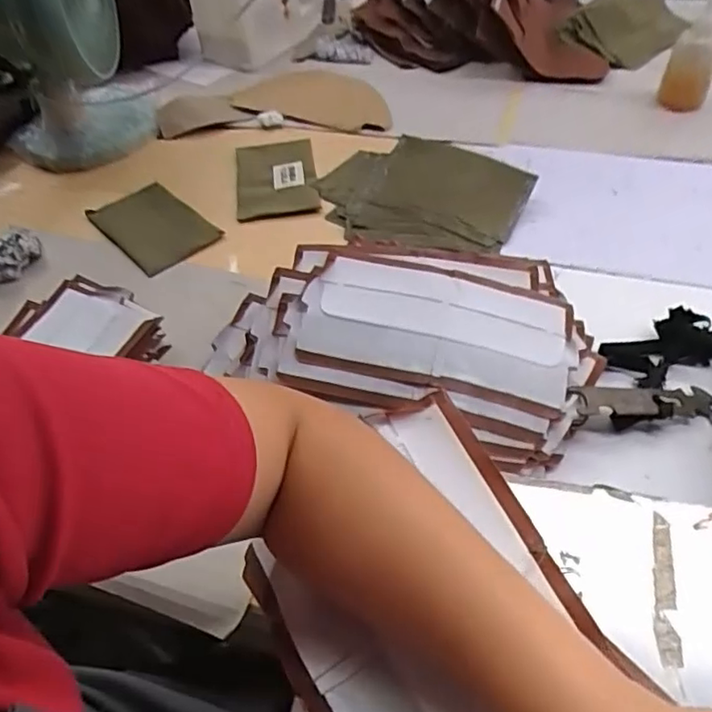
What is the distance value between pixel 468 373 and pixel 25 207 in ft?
2.453

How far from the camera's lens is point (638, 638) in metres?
0.302

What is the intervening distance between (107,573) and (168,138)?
2.898 feet

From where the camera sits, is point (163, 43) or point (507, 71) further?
point (163, 43)

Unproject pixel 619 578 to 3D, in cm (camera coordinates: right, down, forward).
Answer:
(13.9, 11.7, 32.1)

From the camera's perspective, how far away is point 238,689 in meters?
0.487

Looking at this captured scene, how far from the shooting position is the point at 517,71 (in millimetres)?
1056

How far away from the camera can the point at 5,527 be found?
18.6 centimetres

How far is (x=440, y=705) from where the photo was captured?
0.906 feet

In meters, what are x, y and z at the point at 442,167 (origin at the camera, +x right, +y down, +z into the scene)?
(0.113, -0.247, 0.798)

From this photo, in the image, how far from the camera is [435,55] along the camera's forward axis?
1.157 meters

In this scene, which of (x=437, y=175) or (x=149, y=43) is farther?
(x=149, y=43)

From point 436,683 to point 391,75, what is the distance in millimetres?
1089

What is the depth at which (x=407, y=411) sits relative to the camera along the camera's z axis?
40.5 cm

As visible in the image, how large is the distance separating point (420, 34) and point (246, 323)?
0.876 m

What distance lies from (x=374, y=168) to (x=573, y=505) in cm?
62.8

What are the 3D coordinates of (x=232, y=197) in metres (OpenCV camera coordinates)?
(-0.174, -0.223, 0.860)

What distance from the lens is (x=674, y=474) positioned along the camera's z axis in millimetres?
508

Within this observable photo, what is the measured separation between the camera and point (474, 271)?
0.585 meters

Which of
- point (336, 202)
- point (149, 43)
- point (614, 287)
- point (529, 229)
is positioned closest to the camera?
point (614, 287)

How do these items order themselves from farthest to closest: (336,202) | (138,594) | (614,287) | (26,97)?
(26,97), (336,202), (614,287), (138,594)

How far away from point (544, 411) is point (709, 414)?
0.161 metres

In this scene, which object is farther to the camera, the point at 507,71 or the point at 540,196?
the point at 507,71
